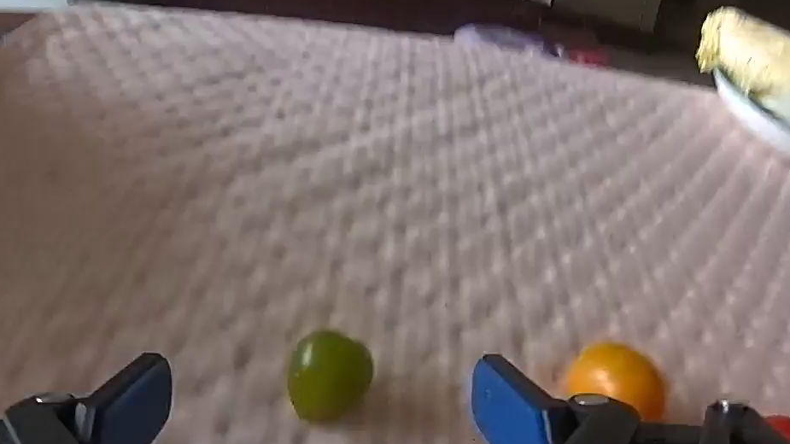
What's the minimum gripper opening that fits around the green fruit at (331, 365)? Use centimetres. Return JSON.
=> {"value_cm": 2.3}
